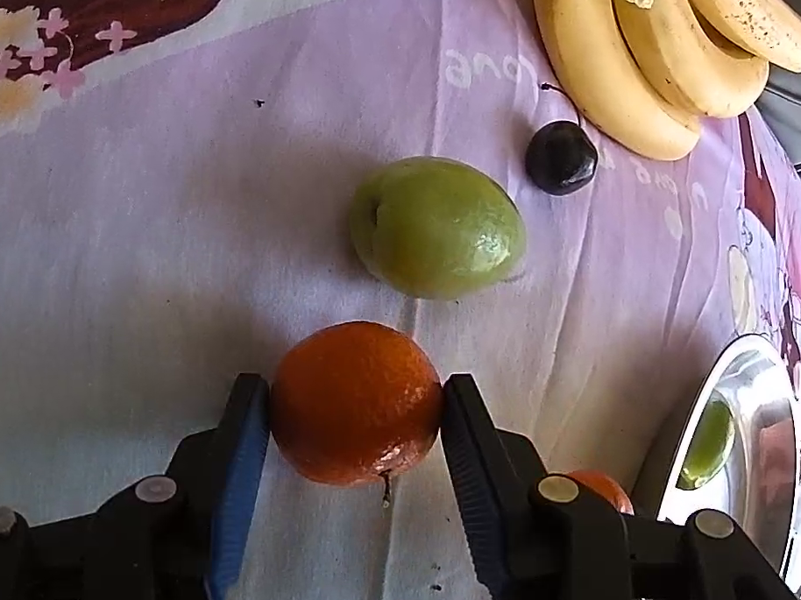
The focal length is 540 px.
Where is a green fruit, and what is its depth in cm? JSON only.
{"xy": [432, 224], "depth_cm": 13.0}
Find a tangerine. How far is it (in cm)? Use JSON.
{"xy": [354, 394], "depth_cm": 10.9}
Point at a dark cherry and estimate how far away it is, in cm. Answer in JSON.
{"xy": [559, 161], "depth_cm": 18.7}
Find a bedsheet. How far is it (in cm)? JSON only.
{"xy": [28, 74], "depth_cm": 11.4}
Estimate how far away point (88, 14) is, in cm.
12.4
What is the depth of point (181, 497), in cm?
7.6
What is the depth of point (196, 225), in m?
0.13
